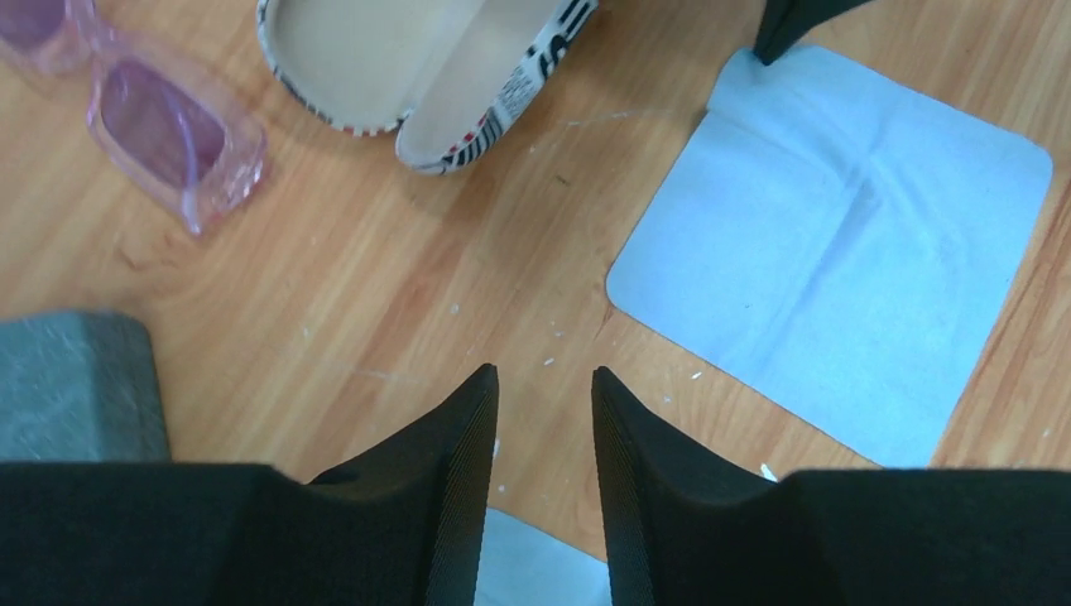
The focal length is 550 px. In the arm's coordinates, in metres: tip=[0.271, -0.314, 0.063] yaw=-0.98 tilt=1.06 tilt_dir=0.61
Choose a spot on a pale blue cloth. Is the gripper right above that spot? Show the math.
Pale blue cloth: pixel (824, 251)
Where the gripper would land: (548, 385)
Offset right in the image ~ 0.105 m
Offset up in the image ~ 0.052 m
Image right, in the arm's axes = (cos(yaw), sin(yaw)) = (cos(-0.98), sin(-0.98)) = (0.557, -0.830)
Image up, in the arm's axes = (-sin(yaw), cos(yaw)) = (0.830, 0.557)
Move = offset right * image right + offset up * image up = 0.105 * (0.557, -0.830) + 0.052 * (0.830, 0.557) = (0.102, -0.058) m
Goal = tip + move = (0.271, -0.314) + (0.102, -0.058) = (0.373, -0.372) m
Length of the move = sqrt(0.102**2 + (-0.058)**2) = 0.117 m
Lined up (within 0.02 m)? 0.117 >= 0.02, so no
